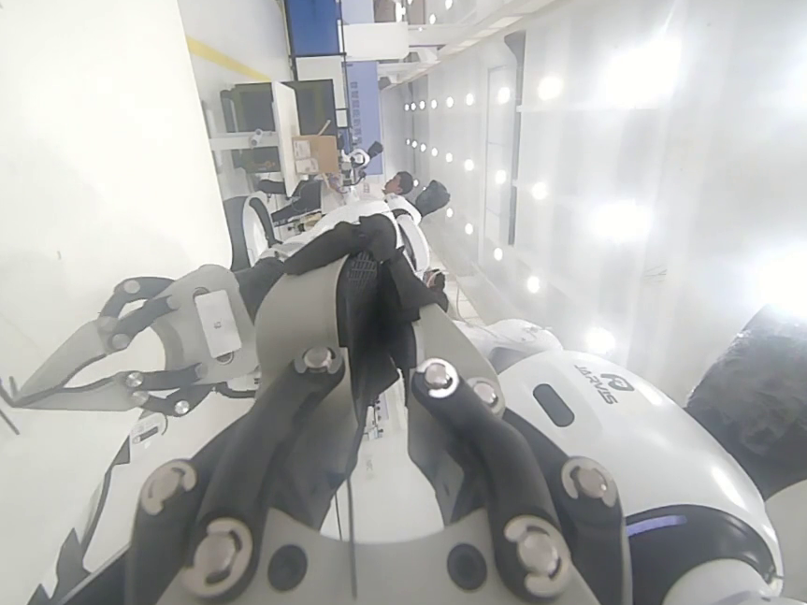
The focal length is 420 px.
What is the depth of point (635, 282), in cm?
467.4
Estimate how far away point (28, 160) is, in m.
0.354
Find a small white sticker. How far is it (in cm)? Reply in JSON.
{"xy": [213, 309], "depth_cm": 25.2}
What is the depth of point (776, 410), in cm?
48.0
